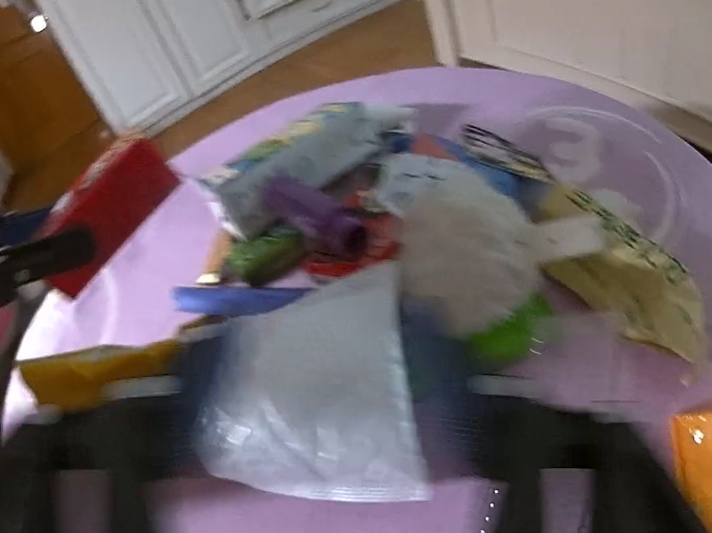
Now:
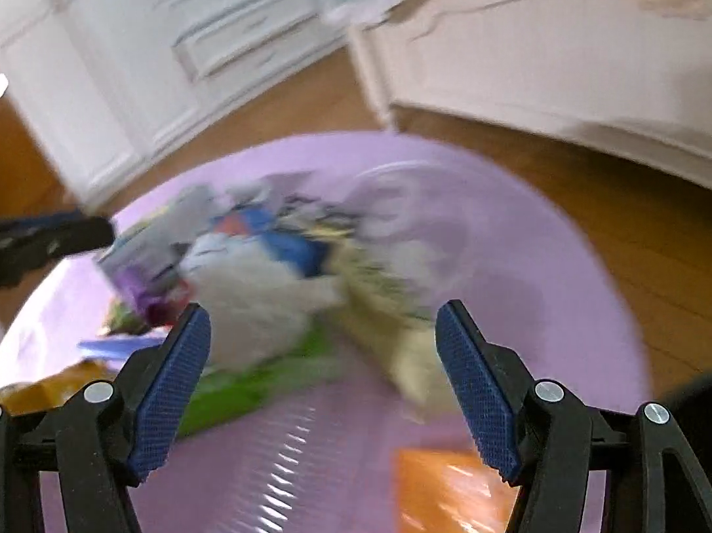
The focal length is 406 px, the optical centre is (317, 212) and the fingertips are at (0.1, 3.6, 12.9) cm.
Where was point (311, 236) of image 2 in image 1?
[515, 172]
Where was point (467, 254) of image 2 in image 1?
[668, 210]
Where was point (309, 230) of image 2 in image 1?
[511, 165]
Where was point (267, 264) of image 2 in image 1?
[499, 198]
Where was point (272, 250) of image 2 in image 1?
[492, 182]
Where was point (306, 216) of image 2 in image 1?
[494, 149]
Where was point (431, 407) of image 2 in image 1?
[700, 369]
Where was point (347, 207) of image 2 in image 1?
[522, 147]
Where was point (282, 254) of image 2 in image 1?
[502, 188]
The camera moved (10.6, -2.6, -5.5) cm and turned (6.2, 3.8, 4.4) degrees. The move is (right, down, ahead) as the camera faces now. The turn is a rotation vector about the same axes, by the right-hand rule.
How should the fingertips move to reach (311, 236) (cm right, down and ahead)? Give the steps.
In image 1: (515, 172)
Lens distortion: too large to triangulate
Depth ≈ 28.4 cm
Right of the camera = (x - centre x) · depth / focal length = (311 - 317) · 28.4 / 406 = -0.4 cm
Down from the camera = (y - centre y) · depth / focal length = (236 - 212) · 28.4 / 406 = 1.7 cm
From the fingertips = (right, down, depth) - fingertips = (-0.4, 1.7, 28.4) - (0.1, 3.6, 12.9) = (-0.5, -1.9, 15.5) cm
Would the fingertips close on that exact spot? no
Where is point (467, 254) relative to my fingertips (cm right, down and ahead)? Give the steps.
In image 1: (668, 210)
Lens distortion: too large to triangulate
Depth ≈ 25.4 cm
Right of the camera ≈ 9.9 cm
Down from the camera ≈ 2.8 cm
From the fingertips = (right, down, depth) - fingertips = (9.9, 2.8, 25.4) - (0.1, 3.6, 12.9) = (9.8, -0.8, 12.5) cm
Would the fingertips close on that exact spot? no
